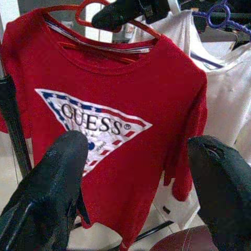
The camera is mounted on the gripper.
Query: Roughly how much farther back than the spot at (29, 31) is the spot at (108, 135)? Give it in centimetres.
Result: ~10.1cm
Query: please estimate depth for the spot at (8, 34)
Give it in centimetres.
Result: ~36.2cm
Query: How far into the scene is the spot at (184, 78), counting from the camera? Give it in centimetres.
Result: ~34.0cm
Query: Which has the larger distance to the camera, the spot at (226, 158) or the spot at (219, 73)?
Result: the spot at (219, 73)
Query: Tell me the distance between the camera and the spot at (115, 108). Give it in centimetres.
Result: ~40.0cm
